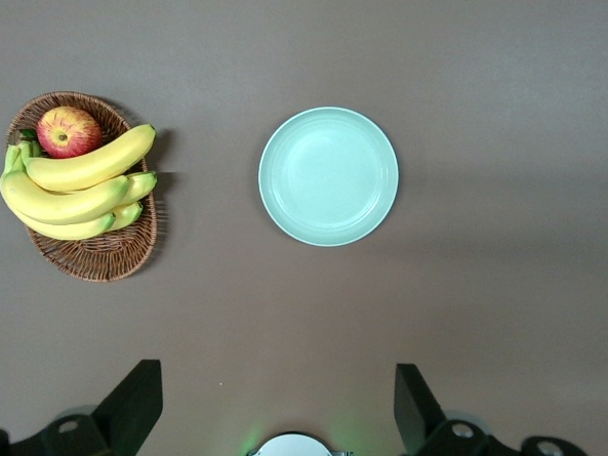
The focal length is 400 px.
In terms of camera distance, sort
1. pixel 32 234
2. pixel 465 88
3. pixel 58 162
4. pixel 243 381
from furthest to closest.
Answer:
pixel 243 381 → pixel 32 234 → pixel 465 88 → pixel 58 162

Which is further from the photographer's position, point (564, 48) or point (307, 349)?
point (307, 349)

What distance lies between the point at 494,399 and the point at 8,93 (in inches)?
35.74

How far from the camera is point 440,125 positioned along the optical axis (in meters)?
0.567

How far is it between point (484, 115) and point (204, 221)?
0.438m

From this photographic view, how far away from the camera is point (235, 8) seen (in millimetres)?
537

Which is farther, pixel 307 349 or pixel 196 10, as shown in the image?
pixel 307 349

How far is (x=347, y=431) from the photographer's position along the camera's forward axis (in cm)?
70.4

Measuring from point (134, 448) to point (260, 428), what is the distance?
2.142 ft

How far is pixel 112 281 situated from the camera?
644mm

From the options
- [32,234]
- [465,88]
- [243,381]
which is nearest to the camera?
[465,88]

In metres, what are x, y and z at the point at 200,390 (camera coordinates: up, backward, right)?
(-0.288, -0.692, -0.183)

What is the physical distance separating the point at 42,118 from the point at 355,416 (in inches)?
26.25

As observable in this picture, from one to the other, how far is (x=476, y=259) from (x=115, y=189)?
1.745ft

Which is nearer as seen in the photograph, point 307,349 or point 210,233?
point 210,233

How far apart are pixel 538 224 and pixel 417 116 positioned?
250mm

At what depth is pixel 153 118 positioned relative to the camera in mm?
577

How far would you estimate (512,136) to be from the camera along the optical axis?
22.37 inches

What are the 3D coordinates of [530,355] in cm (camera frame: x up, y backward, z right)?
(-21.2, -65.2, 37.7)

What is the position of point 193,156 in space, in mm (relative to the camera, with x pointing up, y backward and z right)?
(106, -589, -164)

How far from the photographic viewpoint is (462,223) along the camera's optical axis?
0.601m

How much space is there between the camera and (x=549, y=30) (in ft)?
1.744

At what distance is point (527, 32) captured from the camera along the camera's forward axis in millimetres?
533
